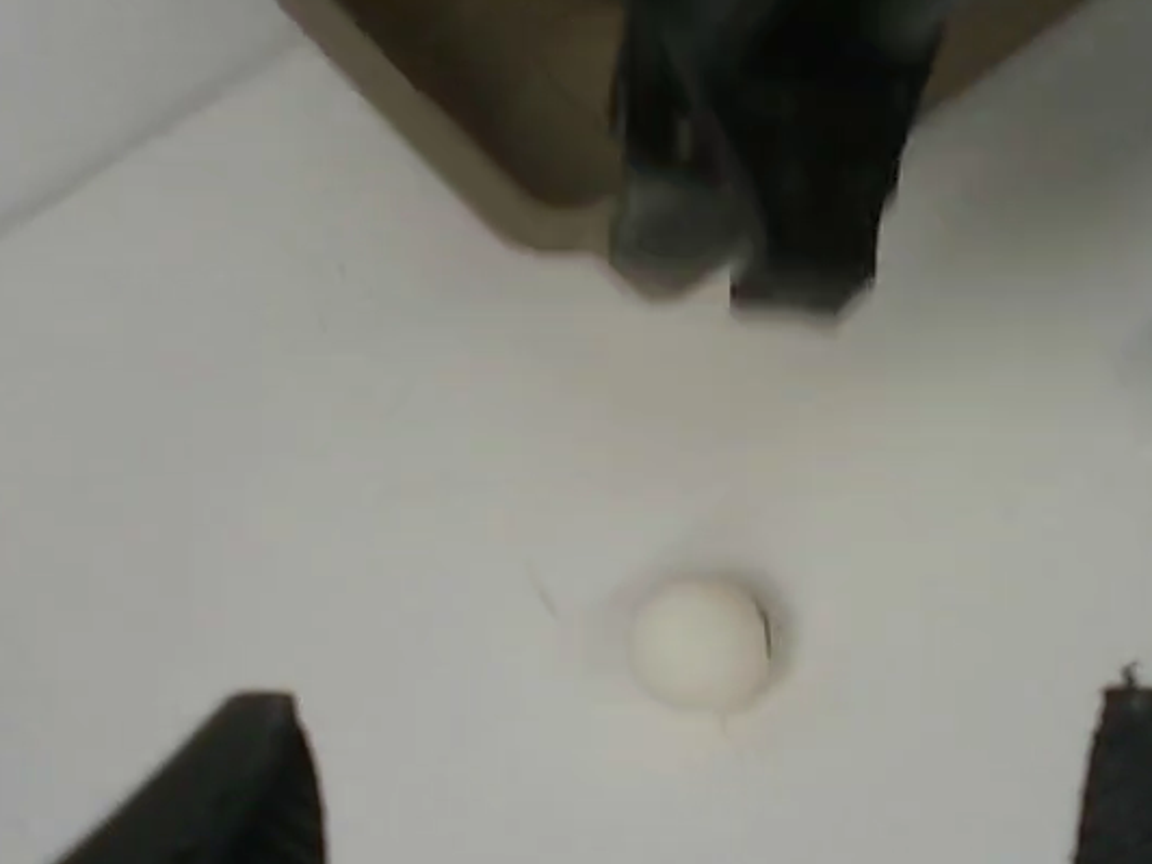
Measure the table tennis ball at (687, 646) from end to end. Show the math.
True size ~ 4.1 cm
Edge pixels: (629, 646), (771, 646)
Apparent size = 771 - 629 = 142 px
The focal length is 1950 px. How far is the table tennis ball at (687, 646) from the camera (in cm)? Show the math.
Depth = focal length * true size / apparent size = 1950 * 4.1 / 142 = 56.3 cm
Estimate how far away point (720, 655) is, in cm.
54.5
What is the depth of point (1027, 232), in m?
0.609
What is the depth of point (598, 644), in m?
0.565
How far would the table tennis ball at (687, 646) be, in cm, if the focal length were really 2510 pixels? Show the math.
Depth = focal length * true size / apparent size = 2510 * 4.1 / 142 = 72.5 cm
